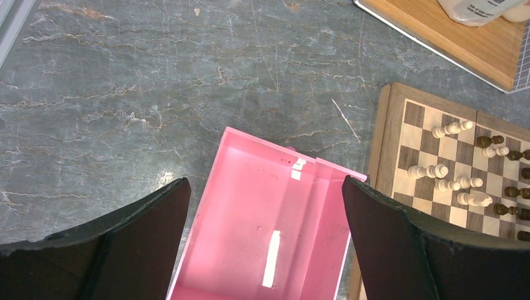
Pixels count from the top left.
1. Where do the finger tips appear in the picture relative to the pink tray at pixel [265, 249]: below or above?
Above
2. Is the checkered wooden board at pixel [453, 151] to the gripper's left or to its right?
Right
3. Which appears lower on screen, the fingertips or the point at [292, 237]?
The point at [292, 237]
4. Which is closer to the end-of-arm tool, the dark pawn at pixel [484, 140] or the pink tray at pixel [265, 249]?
The pink tray
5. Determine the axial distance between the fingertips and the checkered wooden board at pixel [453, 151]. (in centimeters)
Approx. 15.1 cm
